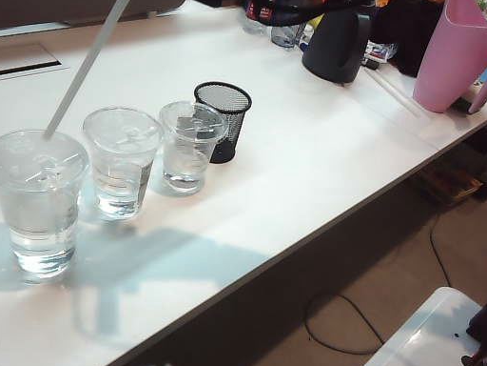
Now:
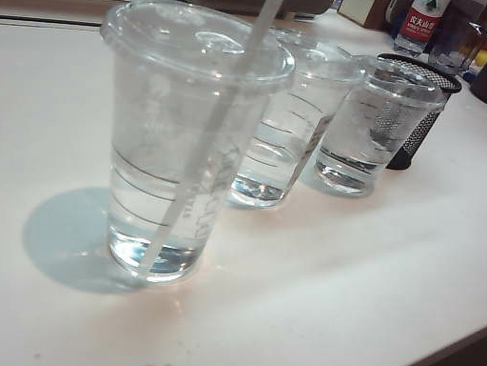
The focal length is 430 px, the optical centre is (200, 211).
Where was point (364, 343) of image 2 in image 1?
[181, 293]
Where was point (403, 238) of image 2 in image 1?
[217, 219]
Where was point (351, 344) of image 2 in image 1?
[174, 296]
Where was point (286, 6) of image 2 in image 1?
[147, 9]
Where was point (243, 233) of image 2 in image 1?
[111, 241]
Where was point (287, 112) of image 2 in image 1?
[120, 169]
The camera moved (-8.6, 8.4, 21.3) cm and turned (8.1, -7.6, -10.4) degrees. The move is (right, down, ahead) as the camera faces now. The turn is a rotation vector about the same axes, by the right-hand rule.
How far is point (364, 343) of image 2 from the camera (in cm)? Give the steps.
In image 1: (181, 293)
Lens distortion: small
Corrected for the turn = (181, 293) rotated by (-8.1, 7.6, 10.4) degrees = (218, 358)
Shift in x = 218 - 364 = -146 px
Pixels from centre = 218 - 200 = 18 px
Depth = (focal length × move right - pixels from centre × move ahead) / shift = (430 × (-8.6) - 18 × 21.3) / (-146) = (-3698 - 383.4) / (-146) = -4081.4 / (-146) = 28.0 cm
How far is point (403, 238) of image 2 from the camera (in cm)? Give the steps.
In image 1: (217, 219)
Lens distortion: small
Corrected for the turn = (217, 219) rotated by (-8.1, 7.6, 10.4) degrees = (268, 289)
Shift in x = 268 - 403 = -135 px
Pixels from centre = 268 - 200 = 68 px
Depth = (focal length × move right - pixels from centre × move ahead) / shift = (430 × (-8.6) - 68 × 21.3) / (-135) = (-3698 - 1448.4) / (-135) = -5146.4 / (-135) = 38.1 cm
